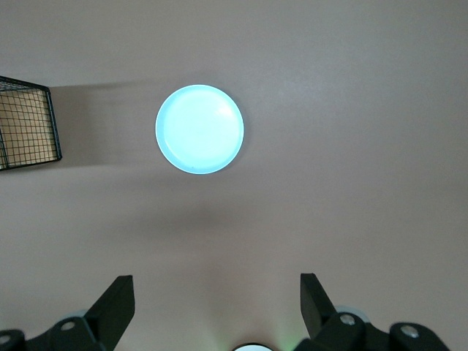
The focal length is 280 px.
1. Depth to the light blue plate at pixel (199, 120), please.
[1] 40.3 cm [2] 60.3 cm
[2] 60.3 cm
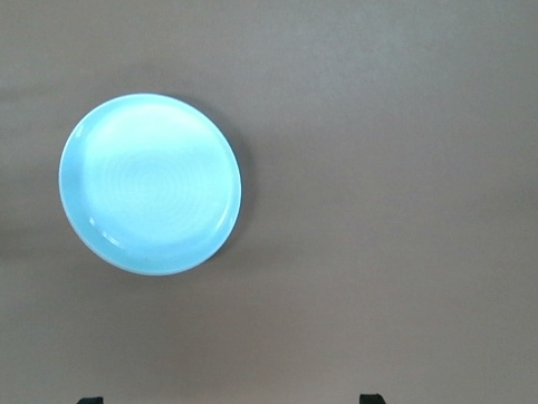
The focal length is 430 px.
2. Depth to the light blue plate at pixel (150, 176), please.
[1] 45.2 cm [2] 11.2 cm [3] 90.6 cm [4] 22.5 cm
[1] 45.2 cm
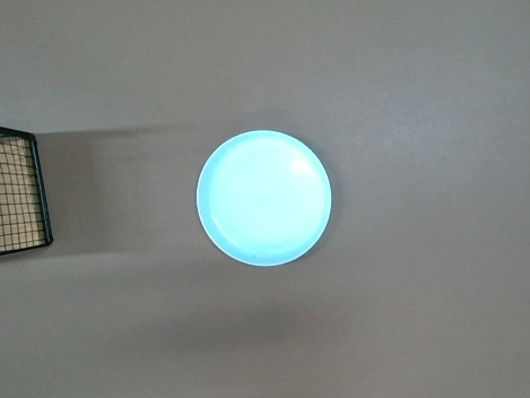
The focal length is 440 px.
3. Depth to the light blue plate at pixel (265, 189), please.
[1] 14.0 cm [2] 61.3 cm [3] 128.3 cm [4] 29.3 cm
[2] 61.3 cm
